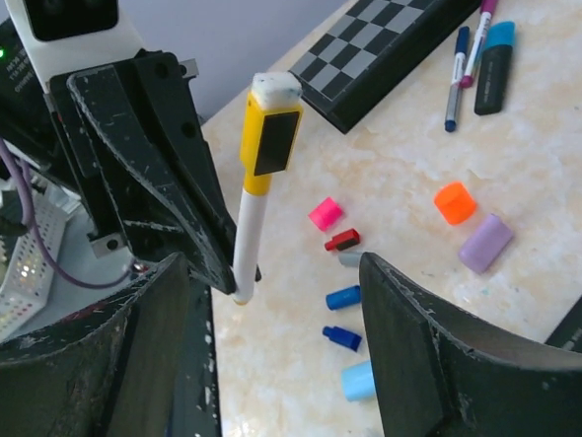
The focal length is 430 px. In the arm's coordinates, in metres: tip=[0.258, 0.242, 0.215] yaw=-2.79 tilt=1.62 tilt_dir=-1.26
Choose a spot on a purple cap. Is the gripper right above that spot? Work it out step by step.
Purple cap: pixel (484, 245)
Where the gripper would land: (466, 415)
Gap right in the image ≈ 0.051 m
Gap up in the image ≈ 0.101 m
Image right, in the arm's axes = (cos(yaw), sin(yaw)) = (cos(-2.79), sin(-2.79)) = (-0.939, -0.344)
Image up, in the arm's axes = (-sin(yaw), cos(yaw)) = (0.344, -0.939)
Move = gap right × image right + gap up × image up = 0.051 × (-0.939, -0.344) + 0.101 × (0.344, -0.939) = (-0.013, -0.112) m
New position = tip + move = (0.258, 0.242) + (-0.013, -0.112) = (0.245, 0.130) m
Length of the move = √((-0.013)² + (-0.112)²) = 0.113 m
Lined up (within 0.02 m)? 0.113 ≥ 0.02, so no
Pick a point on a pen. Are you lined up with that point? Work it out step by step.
Pen: pixel (462, 44)
Where the gripper would land: (466, 415)
Gap right in the image ≈ 0.106 m
Gap up in the image ≈ 0.341 m
Image right, in the arm's axes = (cos(yaw), sin(yaw)) = (cos(-2.79), sin(-2.79)) = (-0.939, -0.344)
Image up, in the arm's axes = (-sin(yaw), cos(yaw)) = (0.344, -0.939)
Move = gap right × image right + gap up × image up = 0.106 × (-0.939, -0.344) + 0.341 × (0.344, -0.939) = (0.018, -0.357) m
New position = tip + move = (0.258, 0.242) + (0.018, -0.357) = (0.276, -0.115) m
Length of the move = √(0.018² + (-0.357)²) = 0.357 m
Lined up (within 0.02 m)? 0.357 ≥ 0.02, so no
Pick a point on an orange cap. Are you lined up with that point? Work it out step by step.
Orange cap: pixel (456, 204)
Where the gripper would land: (466, 415)
Gap right in the image ≈ 0.043 m (measured parallel to the ground, though from here the point appears left of the landing spot)
Gap up in the image ≈ 0.140 m
Image right, in the arm's axes = (cos(yaw), sin(yaw)) = (cos(-2.79), sin(-2.79)) = (-0.939, -0.344)
Image up, in the arm's axes = (-sin(yaw), cos(yaw)) = (0.344, -0.939)
Move = gap right × image right + gap up × image up = 0.043 × (-0.939, -0.344) + 0.140 × (0.344, -0.939) = (0.008, -0.146) m
New position = tip + move = (0.258, 0.242) + (0.008, -0.146) = (0.266, 0.096) m
Length of the move = √(0.008² + (-0.146)²) = 0.146 m
Lined up (within 0.02 m)? 0.146 ≥ 0.02, so no
